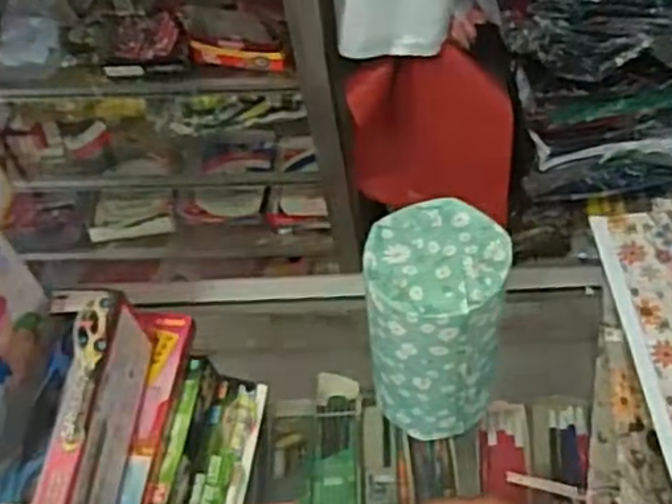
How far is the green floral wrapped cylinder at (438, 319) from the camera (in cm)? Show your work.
Opposite edges: (437, 199), (437, 441)
Actual size ≈ 19.9 cm
Size in pixels = 441 − 199 = 242 px
Focal length ≈ 830 px
Depth = focal length × actual size / size in pixels = 830 × 19.9 / 242 = 68.3 cm
